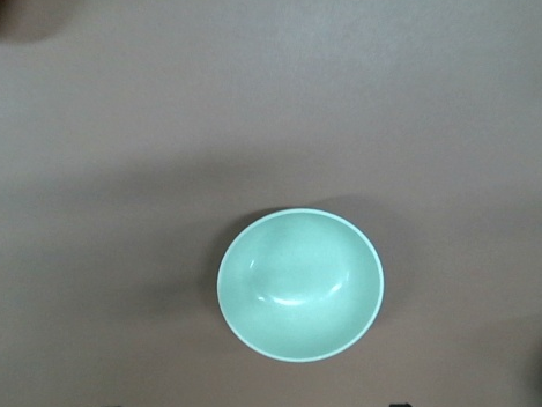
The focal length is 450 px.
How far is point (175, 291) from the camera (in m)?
0.417
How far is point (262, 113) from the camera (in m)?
0.366
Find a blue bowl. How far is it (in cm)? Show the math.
Location: (299, 286)
Edge pixels: (217, 285), (383, 285)
Span in the image = 383 − 217 = 166 px
Actual span ≈ 13.9 cm
Distance from the camera = focal length × actual span / span in the image = 450 × 13.9 / 166 = 37.7 cm
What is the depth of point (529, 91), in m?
0.363
